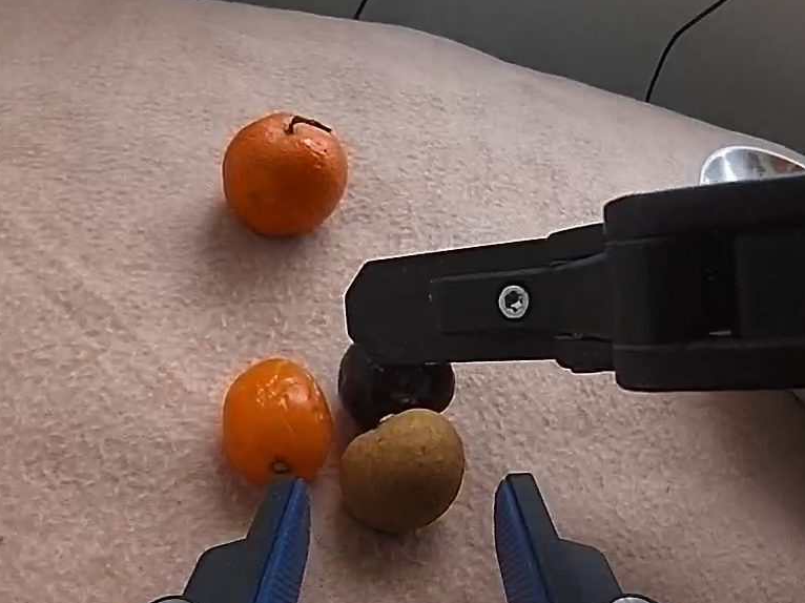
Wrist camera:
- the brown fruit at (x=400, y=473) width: 2.7cm.
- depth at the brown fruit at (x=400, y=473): 12.7cm.
